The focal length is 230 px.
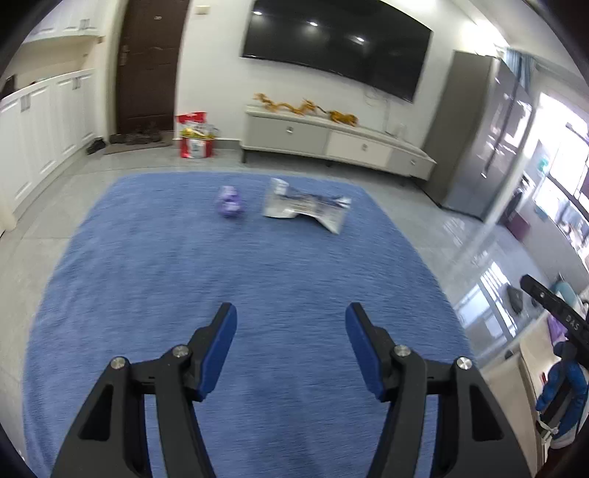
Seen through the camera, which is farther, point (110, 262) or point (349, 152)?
point (349, 152)

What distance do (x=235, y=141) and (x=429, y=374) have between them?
6.489 ft

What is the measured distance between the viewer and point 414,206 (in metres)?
1.701

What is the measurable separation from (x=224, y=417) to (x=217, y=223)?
10.38 inches

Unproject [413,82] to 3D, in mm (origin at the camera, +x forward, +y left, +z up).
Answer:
(1408, -1122, 1511)

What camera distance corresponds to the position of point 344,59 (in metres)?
1.279

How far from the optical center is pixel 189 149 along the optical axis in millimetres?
1503

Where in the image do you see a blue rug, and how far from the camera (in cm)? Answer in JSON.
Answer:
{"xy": [221, 294], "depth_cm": 24.3}

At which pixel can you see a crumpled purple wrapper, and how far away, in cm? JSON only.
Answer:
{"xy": [230, 202], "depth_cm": 32.5}

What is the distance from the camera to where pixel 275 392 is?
0.581ft

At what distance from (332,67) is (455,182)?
1495 millimetres

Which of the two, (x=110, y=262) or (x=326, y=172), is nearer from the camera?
(x=110, y=262)

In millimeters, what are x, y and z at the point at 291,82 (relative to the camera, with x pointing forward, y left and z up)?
(1437, -6, 1314)

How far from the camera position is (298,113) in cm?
152.6

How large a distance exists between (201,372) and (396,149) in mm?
2091

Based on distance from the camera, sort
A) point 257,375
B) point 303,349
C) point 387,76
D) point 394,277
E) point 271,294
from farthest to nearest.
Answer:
point 387,76
point 394,277
point 271,294
point 303,349
point 257,375

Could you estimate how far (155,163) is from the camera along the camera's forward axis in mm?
1430

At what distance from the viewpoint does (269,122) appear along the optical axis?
139.9 centimetres

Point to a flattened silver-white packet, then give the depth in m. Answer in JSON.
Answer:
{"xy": [306, 206], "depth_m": 0.350}

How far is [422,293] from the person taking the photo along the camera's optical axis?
0.301m
